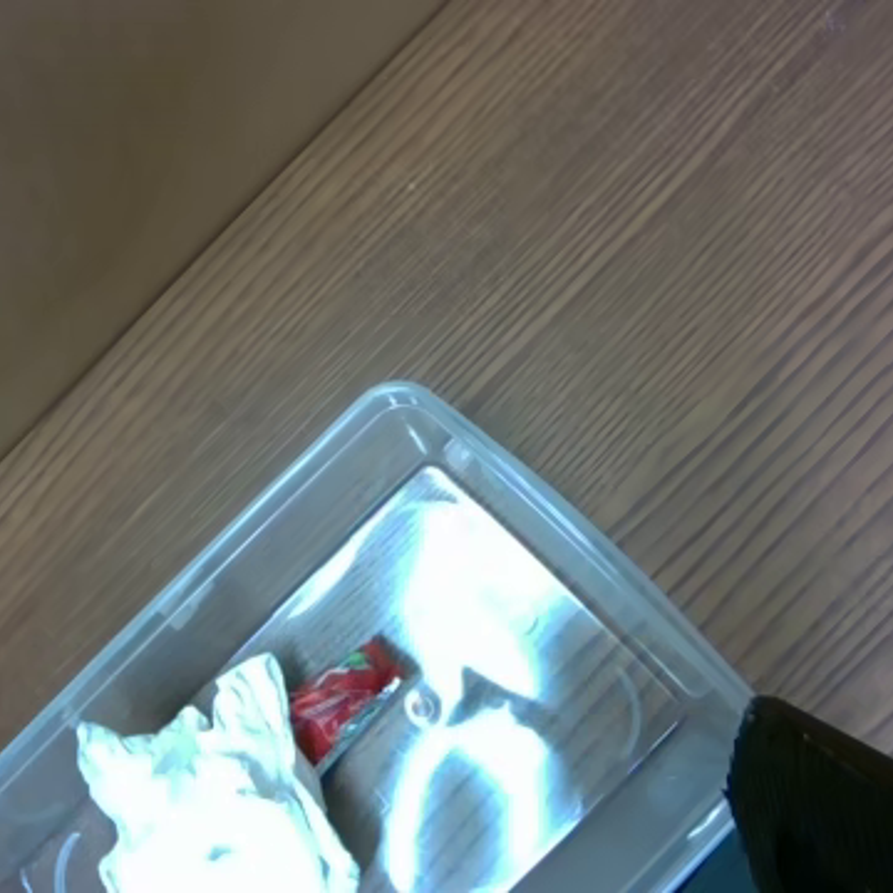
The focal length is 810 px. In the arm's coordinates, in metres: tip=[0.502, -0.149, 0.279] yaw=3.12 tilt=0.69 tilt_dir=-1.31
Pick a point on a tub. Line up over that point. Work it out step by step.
Tub: pixel (551, 537)
Spot straight below the gripper: (484, 659)
Offset right in the image ≈ 0.032 m
Offset up in the image ≈ 0.054 m
Image right, in the arm's axes = (cos(yaw), sin(yaw)) = (cos(3.12), sin(3.12)) = (-1.000, 0.022)
Image up, in the arm's axes = (-sin(yaw), cos(yaw)) = (-0.022, -1.000)
Move = offset right × image right + offset up × image up = 0.032 × (-1.000, 0.022) + 0.054 × (-0.022, -1.000) = (-0.033, -0.053) m
Goal = tip + move = (0.502, -0.149) + (-0.033, -0.053) = (0.469, -0.202) m
Distance to move = √((-0.033)² + (-0.053)²) = 0.062 m
Lined up to begin with (within 0.02 m)? 0.062 ≥ 0.02, so no
